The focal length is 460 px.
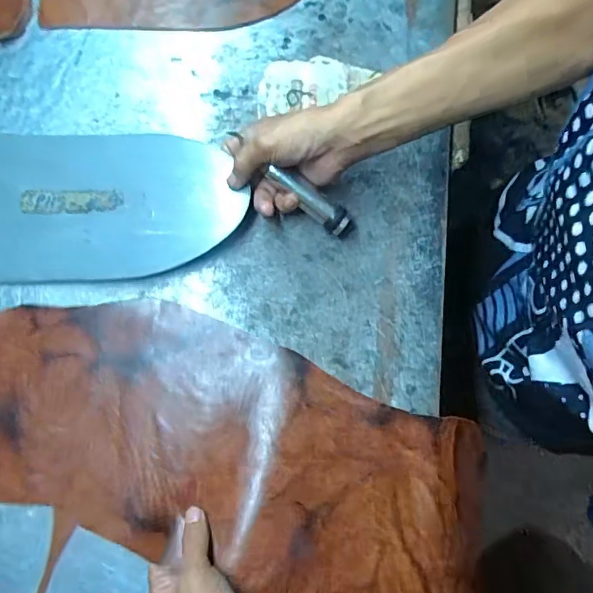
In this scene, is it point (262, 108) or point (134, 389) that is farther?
point (262, 108)

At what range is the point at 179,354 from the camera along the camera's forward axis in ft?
1.434

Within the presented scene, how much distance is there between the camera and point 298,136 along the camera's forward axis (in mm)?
399

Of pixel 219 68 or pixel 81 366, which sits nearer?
pixel 81 366

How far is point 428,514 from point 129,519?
0.851 ft

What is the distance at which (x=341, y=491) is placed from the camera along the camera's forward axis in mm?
394

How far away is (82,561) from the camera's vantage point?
0.392 meters

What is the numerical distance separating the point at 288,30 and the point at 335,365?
376mm

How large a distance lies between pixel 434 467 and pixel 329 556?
11.7 cm

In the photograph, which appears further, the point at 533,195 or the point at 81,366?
the point at 533,195

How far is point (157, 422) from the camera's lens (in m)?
0.421

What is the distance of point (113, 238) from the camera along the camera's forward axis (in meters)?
0.450

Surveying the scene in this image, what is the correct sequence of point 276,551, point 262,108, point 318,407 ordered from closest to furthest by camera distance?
point 276,551
point 318,407
point 262,108

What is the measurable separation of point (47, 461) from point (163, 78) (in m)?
0.411

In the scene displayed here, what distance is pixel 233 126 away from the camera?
19.35 inches

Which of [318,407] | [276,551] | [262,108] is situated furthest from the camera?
[262,108]

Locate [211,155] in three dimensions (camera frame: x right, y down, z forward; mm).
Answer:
(-85, -141, 457)

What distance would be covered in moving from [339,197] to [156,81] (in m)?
0.240

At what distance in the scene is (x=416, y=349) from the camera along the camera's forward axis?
438mm

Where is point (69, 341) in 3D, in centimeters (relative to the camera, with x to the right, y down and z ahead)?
(-21.8, 4.3, 43.5)

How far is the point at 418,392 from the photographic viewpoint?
42.8 cm

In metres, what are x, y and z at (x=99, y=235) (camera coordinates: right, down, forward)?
(-0.196, -0.060, 0.451)

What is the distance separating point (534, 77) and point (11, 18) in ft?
1.814
